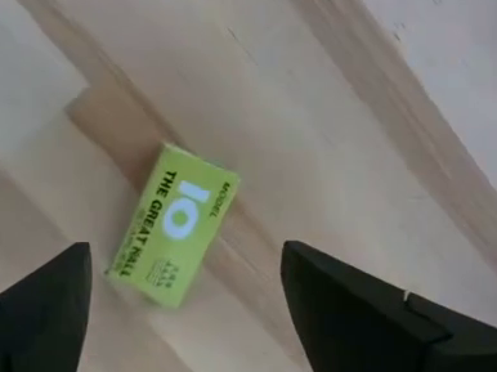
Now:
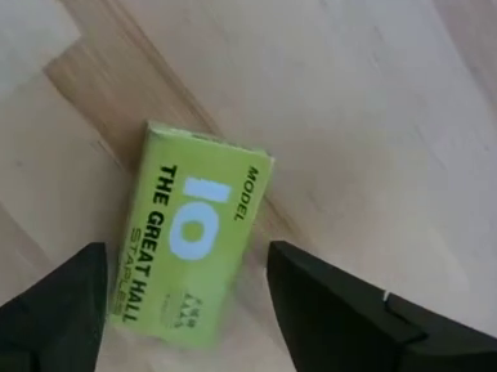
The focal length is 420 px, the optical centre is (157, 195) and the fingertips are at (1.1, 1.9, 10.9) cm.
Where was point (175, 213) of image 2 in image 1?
[170, 204]
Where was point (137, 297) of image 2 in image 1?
[133, 259]
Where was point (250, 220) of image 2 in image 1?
[221, 217]
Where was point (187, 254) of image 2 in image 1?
[174, 233]
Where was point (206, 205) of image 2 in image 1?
[192, 202]
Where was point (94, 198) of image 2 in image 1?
[104, 197]
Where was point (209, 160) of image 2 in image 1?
[198, 171]
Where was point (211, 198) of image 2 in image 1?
[196, 198]
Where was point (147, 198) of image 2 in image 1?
[153, 191]
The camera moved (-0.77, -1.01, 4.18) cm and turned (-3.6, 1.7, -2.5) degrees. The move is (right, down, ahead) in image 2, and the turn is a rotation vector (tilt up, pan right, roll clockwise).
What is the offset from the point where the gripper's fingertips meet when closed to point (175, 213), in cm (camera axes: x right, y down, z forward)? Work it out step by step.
Match in image 1: (170, 204)
Lens distortion: small
Corrected for the turn = (170, 204) rotated by (3.6, -1.7, 2.5) degrees = (158, 178)
Disparity in y = 178 − 213 = -35 px
Pixels from centre = 178 − 195 = -17 px
Depth = (focal length × move down − pixels from centre × move ahead) ÷ disparity = (420 × (-1.01) − (-17) × 4.18) ÷ (-35) = (-424.2 − (-71.06)) ÷ (-35) = -353.14 ÷ (-35) = 10.1 cm
Right of the camera = (x − centre x) × depth ÷ focal length = (175 − 157) × 10.1 ÷ 420 = 0.4 cm
Down from the camera = (y − centre y) × depth ÷ focal length = (213 − 195) × 10.1 ÷ 420 = 0.4 cm
Offset = (right, down, depth) − fingertips = (0.4, 0.4, 10.1) − (1.1, 1.9, 10.9) = (-0.7, -1.5, -0.8) cm
Would the fingertips close on that exact spot? maybe
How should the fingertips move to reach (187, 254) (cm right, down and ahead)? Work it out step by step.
Match in image 1: (174, 233)
Lens distortion: small
Corrected for the turn = (174, 233) rotated by (3.6, -1.7, 2.5) degrees = (160, 207)
Disparity in y = 207 − 254 = -47 px
Pixels from centre = 207 − 195 = 12 px
Depth = (focal length × move down − pixels from centre × move ahead) ÷ disparity = (420 × (-1.01) − 12 × 4.18) ÷ (-47) = (-424.2 − 50.16) ÷ (-47) = -474.36 ÷ (-47) = 10.1 cm
Right of the camera = (x − centre x) × depth ÷ focal length = (187 − 157) × 10.1 ÷ 420 = 0.7 cm
Down from the camera = (y − centre y) × depth ÷ focal length = (254 − 195) × 10.1 ÷ 420 = 1.4 cm
Offset = (right, down, depth) − fingertips = (0.7, 1.4, 10.1) − (1.1, 1.9, 10.9) = (-0.4, -0.5, -0.8) cm
Would the fingertips close on that exact spot? yes
